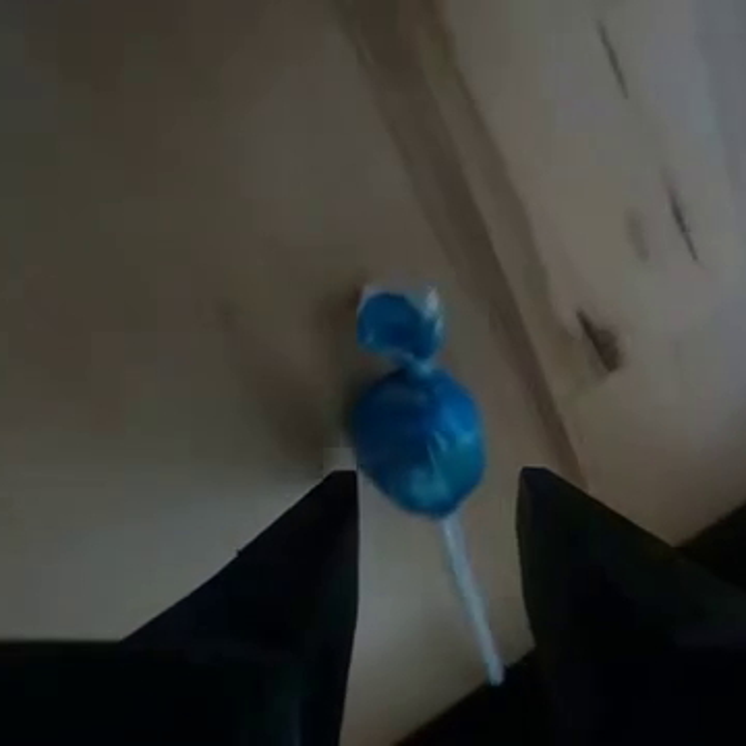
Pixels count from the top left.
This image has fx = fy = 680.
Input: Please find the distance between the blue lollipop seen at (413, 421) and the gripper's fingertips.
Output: Approximately 12 mm.
